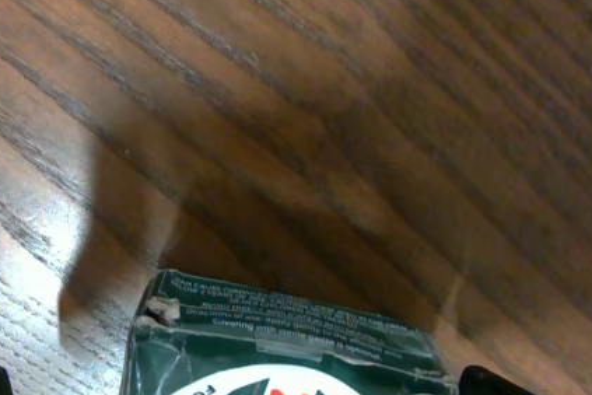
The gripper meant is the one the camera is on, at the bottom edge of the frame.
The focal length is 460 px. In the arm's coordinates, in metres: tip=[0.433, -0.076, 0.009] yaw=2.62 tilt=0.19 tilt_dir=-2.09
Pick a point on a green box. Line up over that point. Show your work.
Green box: at (276, 392)
Spot straight below the gripper: (224, 394)
Gap right in the picture ≈ 0.010 m
Gap up in the picture ≈ 0.005 m
Picture right, in the arm's axes = (cos(yaw), sin(yaw)) = (cos(2.62), sin(2.62)) = (-0.867, 0.498)
Picture up, in the arm's axes = (-sin(yaw), cos(yaw)) = (-0.498, -0.867)
Move = gap right × picture right + gap up × picture up = 0.010 × (-0.867, 0.498) + 0.005 × (-0.498, -0.867) = (-0.011, 0.001) m
Target = tip + move = (0.433, -0.076) + (-0.011, 0.001) = (0.422, -0.075) m
Distance to move = √((-0.011)² + 0.001²) = 0.011 m
Lined up already (within 0.02 m)? 0.011 < 0.02, so yes
